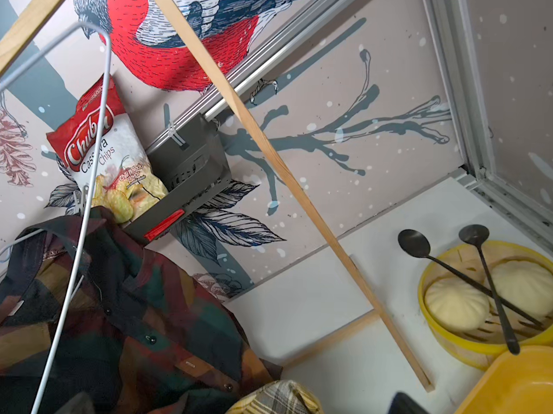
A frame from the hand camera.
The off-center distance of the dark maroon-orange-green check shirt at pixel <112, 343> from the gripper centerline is 0.196 m left.
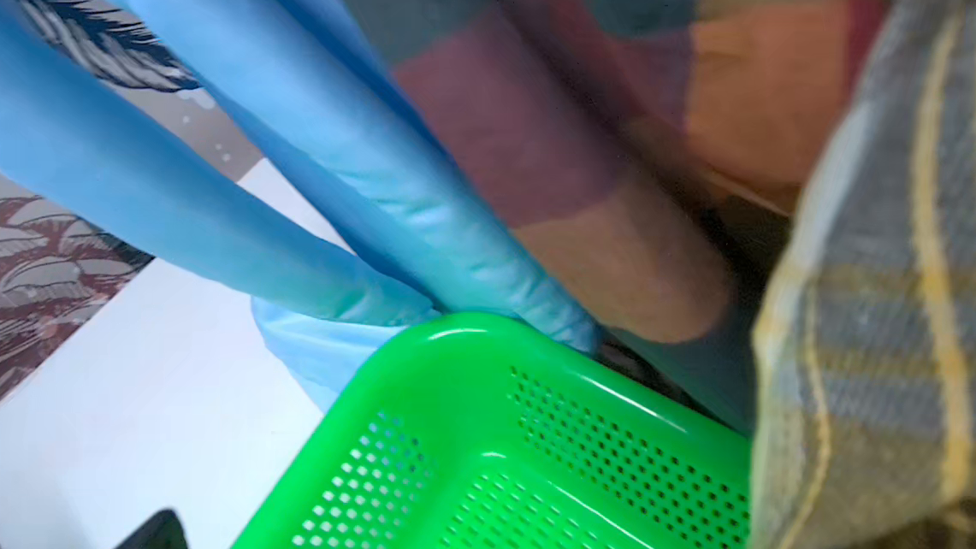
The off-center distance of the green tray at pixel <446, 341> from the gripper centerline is 0.013 m left.
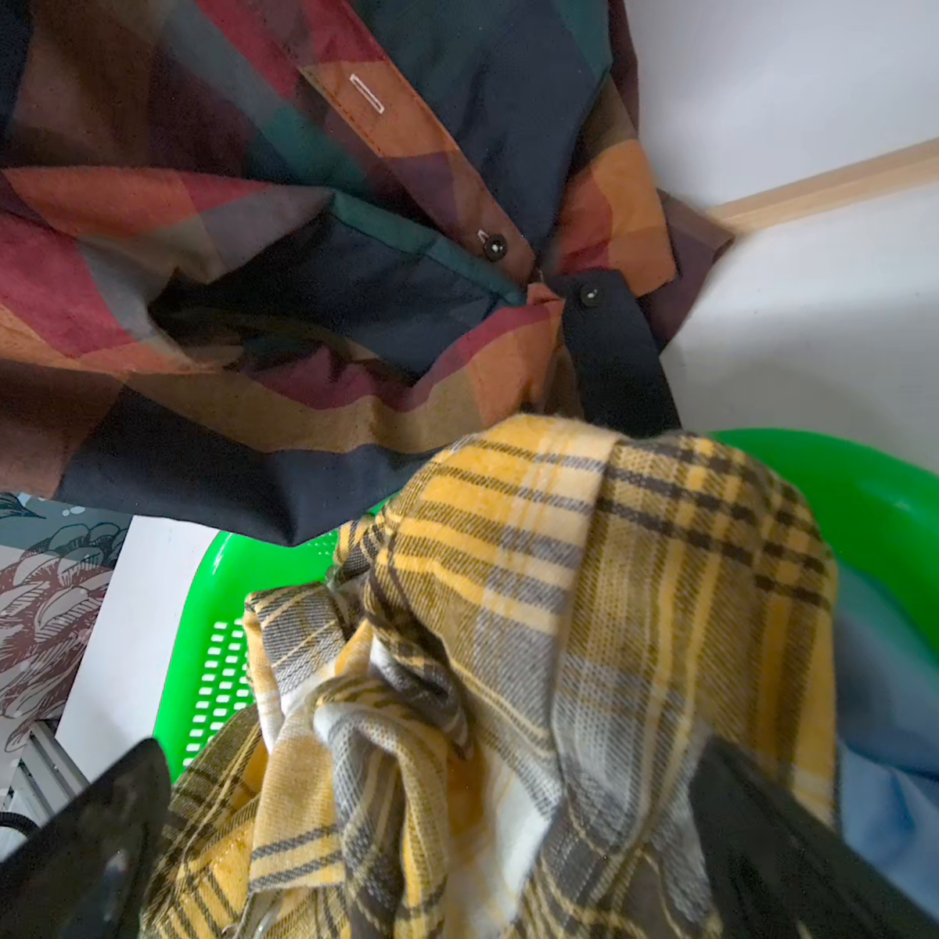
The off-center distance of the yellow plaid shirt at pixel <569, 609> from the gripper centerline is 0.035 m right.
